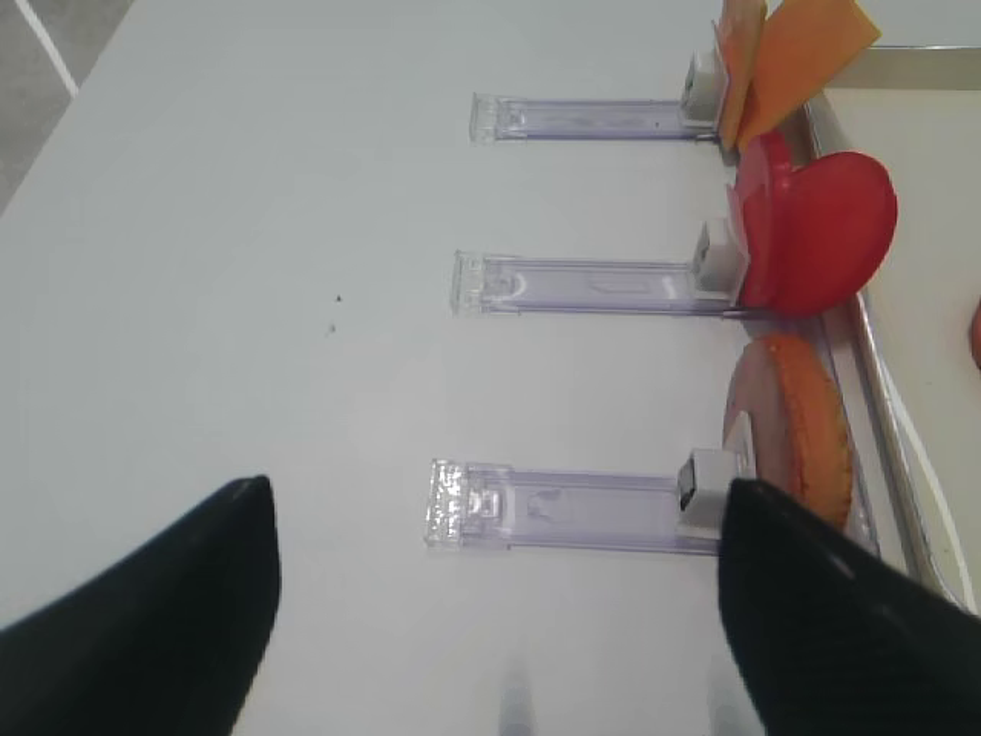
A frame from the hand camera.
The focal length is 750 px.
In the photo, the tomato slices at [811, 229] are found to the right of the gripper.
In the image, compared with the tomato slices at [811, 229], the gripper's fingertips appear lower.
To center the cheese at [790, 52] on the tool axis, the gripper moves 164 mm right and 62 mm up.
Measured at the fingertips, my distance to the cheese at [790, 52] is 376 mm.
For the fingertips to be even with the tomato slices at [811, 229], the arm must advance 246 mm.
